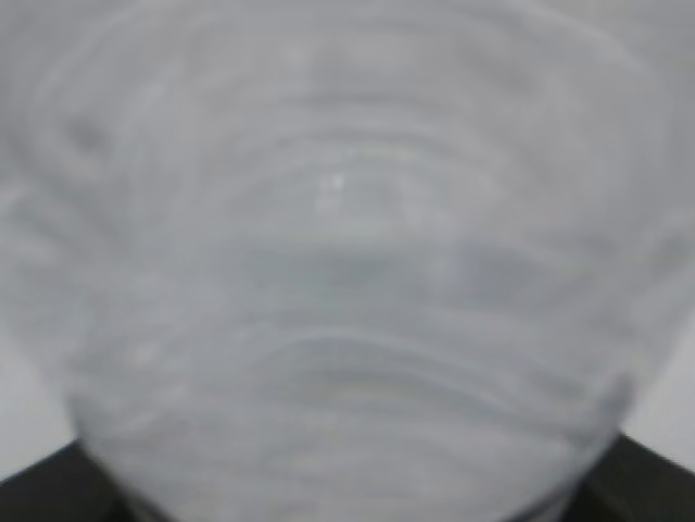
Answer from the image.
[request] What depth does the camera see the point at (x=680, y=364) at?
a: 39.2 cm b: 26.4 cm
[reply] b: 26.4 cm
[request] Depth of the point at (x=49, y=401) from the viewer?
a: 24.1 cm b: 40.1 cm c: 8.7 cm d: 14.4 cm
[reply] a: 24.1 cm
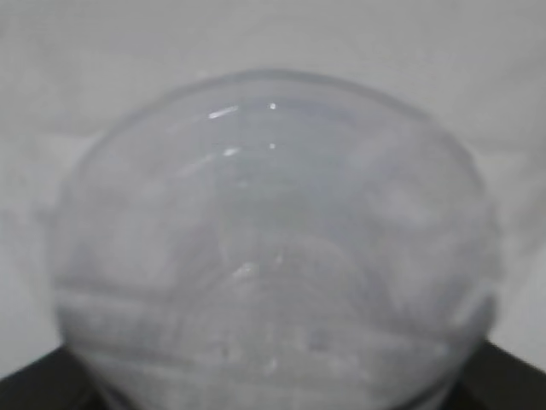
[request] What depth does the camera see the point at (x=525, y=135) at?
a: 19.9 cm b: 35.2 cm
[reply] b: 35.2 cm
[request] Depth of the point at (x=2, y=44) from the viewer?
a: 268.4 cm b: 128.2 cm c: 29.2 cm d: 61.2 cm
[reply] c: 29.2 cm
